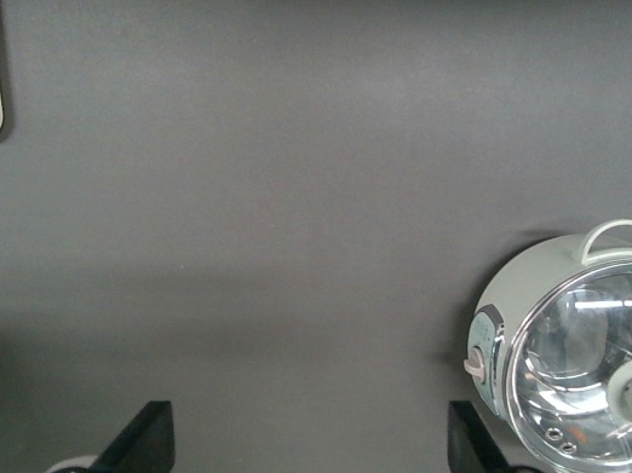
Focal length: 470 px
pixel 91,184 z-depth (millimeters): 572
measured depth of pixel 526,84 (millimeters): 527
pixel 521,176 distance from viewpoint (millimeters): 547
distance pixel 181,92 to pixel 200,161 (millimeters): 80
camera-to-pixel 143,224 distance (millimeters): 579
